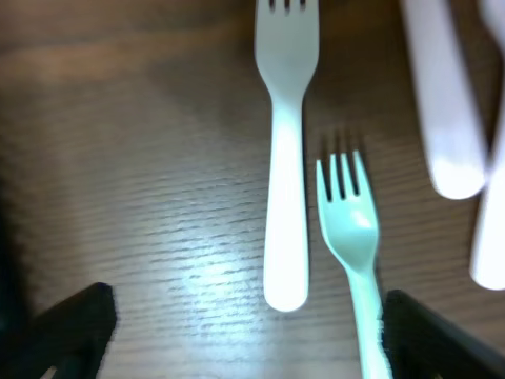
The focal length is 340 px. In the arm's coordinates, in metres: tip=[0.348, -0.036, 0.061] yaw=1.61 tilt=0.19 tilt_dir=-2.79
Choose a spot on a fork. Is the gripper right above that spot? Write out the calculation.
Fork: pixel (287, 19)
Where the gripper would land: (256, 222)
Gap right in the image: about 0.013 m
Gap up in the image: about 0.090 m
Image right, in the arm's axes = (cos(yaw), sin(yaw)) = (cos(1.61), sin(1.61)) = (-0.039, 0.999)
Image up, in the arm's axes = (-sin(yaw), cos(yaw)) = (-0.999, -0.039)
Move = gap right * image right + gap up * image up = 0.013 * (-0.039, 0.999) + 0.090 * (-0.999, -0.039) = (-0.090, 0.009) m
Goal = tip + move = (0.348, -0.036) + (-0.090, 0.009) = (0.258, -0.027) m
Length of the move = sqrt((-0.090)^2 + 0.009^2) = 0.090 m
Lined up (within 0.02 m)? 0.090 >= 0.02, so no
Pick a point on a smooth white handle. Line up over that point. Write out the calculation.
Smooth white handle: pixel (285, 254)
Where the gripper would land: (256, 222)
Gap right in the image: about 0.014 m
Gap up in the image: about -0.016 m
Image right, in the arm's axes = (cos(yaw), sin(yaw)) = (cos(1.61), sin(1.61)) = (-0.039, 0.999)
Image up, in the arm's axes = (-sin(yaw), cos(yaw)) = (-0.999, -0.039)
Move = gap right * image right + gap up * image up = 0.014 * (-0.039, 0.999) + (-0.016) * (-0.999, -0.039) = (0.015, 0.015) m
Goal = tip + move = (0.348, -0.036) + (0.015, 0.015) = (0.363, -0.021) m
Length of the move = sqrt(0.015^2 + 0.015^2) = 0.021 m
Lined up to begin with (within 0.02 m)? 0.021 >= 0.02, so no
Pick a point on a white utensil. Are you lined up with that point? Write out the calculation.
White utensil: pixel (453, 140)
Where the gripper would land: (256, 222)
Gap right in the image: about 0.085 m
Gap up in the image: about 0.041 m
Image right, in the arm's axes = (cos(yaw), sin(yaw)) = (cos(1.61), sin(1.61)) = (-0.039, 0.999)
Image up, in the arm's axes = (-sin(yaw), cos(yaw)) = (-0.999, -0.039)
Move = gap right * image right + gap up * image up = 0.085 * (-0.039, 0.999) + 0.041 * (-0.999, -0.039) = (-0.044, 0.083) m
Goal = tip + move = (0.348, -0.036) + (-0.044, 0.083) = (0.304, 0.047) m
Length of the move = sqrt((-0.044)^2 + 0.083^2) = 0.094 m
Lined up (within 0.02 m)? 0.094 >= 0.02, so no
